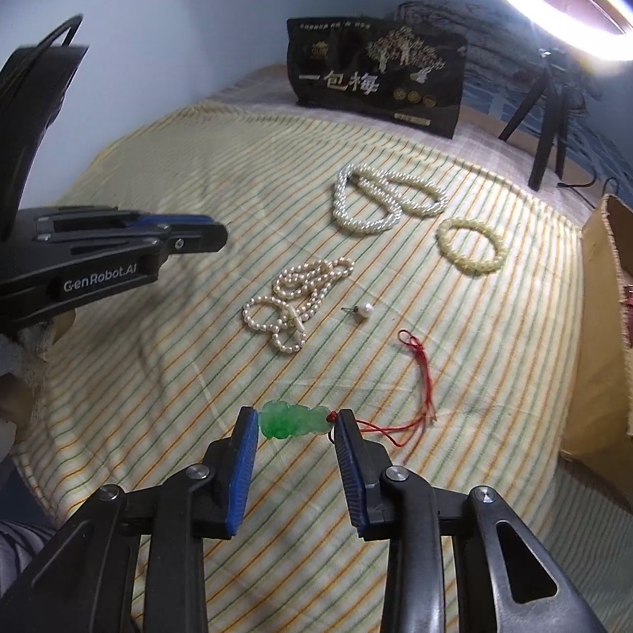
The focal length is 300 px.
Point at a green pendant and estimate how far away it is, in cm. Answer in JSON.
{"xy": [283, 419], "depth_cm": 12.3}
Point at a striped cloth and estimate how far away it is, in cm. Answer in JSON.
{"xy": [152, 375], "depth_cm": 17.5}
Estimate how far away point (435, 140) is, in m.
0.280
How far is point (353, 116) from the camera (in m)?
0.315
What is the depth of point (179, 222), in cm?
15.5
